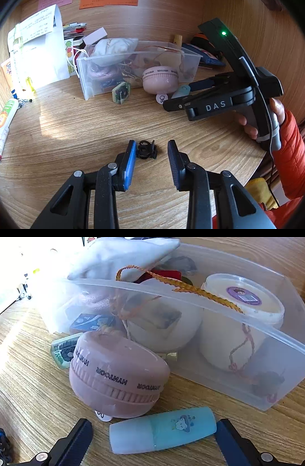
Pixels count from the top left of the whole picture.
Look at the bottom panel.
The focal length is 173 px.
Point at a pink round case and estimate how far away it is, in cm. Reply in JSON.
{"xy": [119, 372], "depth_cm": 8.1}
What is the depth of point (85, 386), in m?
0.09
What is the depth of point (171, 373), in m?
0.15
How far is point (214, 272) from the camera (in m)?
0.19
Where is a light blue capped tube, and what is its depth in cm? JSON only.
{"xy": [163, 431], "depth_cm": 10.4}
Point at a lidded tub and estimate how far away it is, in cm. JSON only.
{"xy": [243, 297], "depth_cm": 10.5}
